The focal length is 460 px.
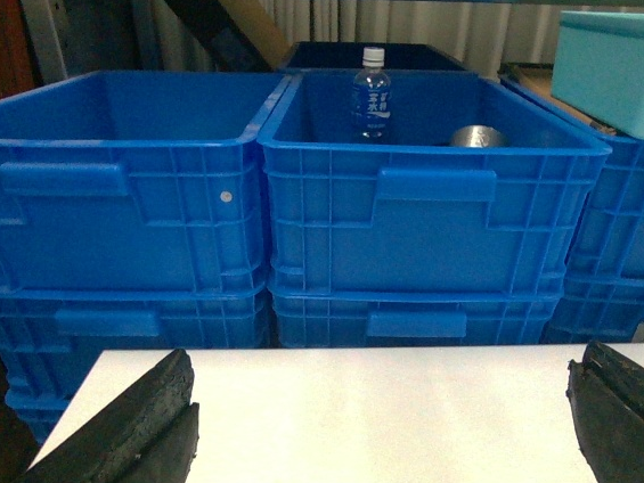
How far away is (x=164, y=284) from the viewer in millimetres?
466

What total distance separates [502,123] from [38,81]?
732 mm

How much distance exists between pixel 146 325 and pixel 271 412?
0.164 meters

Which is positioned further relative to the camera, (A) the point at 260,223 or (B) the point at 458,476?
(A) the point at 260,223

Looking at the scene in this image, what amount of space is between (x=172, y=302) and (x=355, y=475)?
24.8 cm

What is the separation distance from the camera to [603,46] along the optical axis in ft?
1.559

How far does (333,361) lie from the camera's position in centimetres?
46.0

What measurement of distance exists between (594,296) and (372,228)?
285 millimetres

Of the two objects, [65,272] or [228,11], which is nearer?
[65,272]

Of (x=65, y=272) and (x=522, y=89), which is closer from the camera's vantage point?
(x=65, y=272)

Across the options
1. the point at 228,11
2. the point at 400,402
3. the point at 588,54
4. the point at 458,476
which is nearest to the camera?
the point at 458,476

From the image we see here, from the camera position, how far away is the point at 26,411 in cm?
56.9

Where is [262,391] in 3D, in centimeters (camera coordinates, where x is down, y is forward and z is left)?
(14.0, 42.7, 5.5)

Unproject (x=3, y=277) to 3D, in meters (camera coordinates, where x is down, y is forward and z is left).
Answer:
(0.036, 0.470, 0.314)

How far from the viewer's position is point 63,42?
0.808 metres

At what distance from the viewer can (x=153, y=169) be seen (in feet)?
1.335

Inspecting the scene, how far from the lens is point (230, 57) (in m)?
1.196

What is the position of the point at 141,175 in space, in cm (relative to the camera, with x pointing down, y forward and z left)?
(-5.6, 40.8, 15.5)

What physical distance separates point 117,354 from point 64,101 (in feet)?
1.238

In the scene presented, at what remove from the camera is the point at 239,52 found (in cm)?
119.2

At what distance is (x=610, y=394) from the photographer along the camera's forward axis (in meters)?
0.087

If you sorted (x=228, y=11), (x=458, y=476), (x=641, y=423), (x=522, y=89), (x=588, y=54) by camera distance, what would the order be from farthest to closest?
(x=228, y=11) → (x=522, y=89) → (x=588, y=54) → (x=458, y=476) → (x=641, y=423)

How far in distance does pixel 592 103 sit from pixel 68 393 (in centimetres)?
68.5
